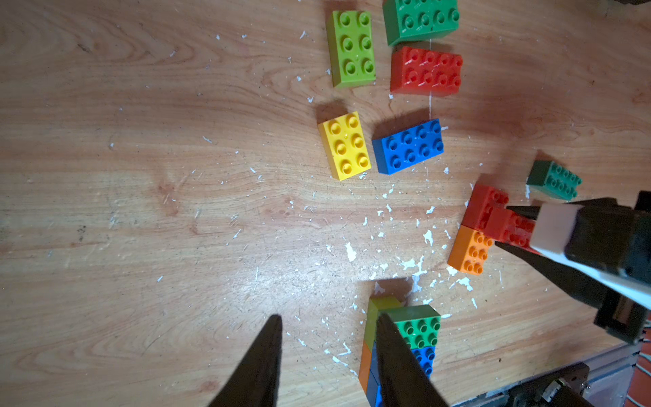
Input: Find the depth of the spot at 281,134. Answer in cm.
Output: 19.4 cm
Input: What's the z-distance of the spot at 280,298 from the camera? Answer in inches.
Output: 8.6 in
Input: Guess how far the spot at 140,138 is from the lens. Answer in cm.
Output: 16.4 cm
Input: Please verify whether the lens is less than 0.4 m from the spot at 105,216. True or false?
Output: True
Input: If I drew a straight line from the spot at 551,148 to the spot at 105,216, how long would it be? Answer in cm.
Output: 48.1 cm
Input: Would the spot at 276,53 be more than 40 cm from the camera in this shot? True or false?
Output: False
